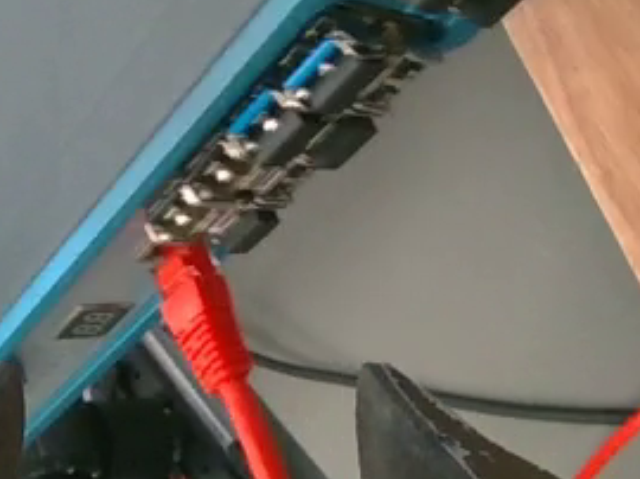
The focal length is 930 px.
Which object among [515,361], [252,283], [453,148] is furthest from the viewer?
[252,283]

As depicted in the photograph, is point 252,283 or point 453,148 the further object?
point 252,283

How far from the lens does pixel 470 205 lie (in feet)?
1.593

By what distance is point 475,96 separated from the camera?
0.487 meters

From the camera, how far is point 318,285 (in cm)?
55.8

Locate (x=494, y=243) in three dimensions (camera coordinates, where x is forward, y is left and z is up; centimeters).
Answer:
(47.4, -8.5, -0.2)

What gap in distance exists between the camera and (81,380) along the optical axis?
9.61 inches

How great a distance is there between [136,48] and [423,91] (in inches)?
14.19

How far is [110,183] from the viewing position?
170 millimetres

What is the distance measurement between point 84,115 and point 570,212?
0.313 metres

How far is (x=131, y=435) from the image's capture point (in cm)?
59.8

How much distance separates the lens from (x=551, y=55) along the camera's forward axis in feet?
1.466

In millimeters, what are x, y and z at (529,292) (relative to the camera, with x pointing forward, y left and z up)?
(458, -99, -26)

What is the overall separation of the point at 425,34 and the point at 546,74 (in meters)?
0.305

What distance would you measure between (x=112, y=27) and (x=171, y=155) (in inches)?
1.17

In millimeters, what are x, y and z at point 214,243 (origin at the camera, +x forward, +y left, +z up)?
(187, 22, -1)

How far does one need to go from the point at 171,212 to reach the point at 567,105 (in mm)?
308

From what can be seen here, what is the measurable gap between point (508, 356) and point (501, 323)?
0.054 feet

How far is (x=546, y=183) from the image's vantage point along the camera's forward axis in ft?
1.493

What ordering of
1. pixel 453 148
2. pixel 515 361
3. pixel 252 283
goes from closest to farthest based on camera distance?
1. pixel 515 361
2. pixel 453 148
3. pixel 252 283

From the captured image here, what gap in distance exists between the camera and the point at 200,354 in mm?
188

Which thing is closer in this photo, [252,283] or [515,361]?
[515,361]
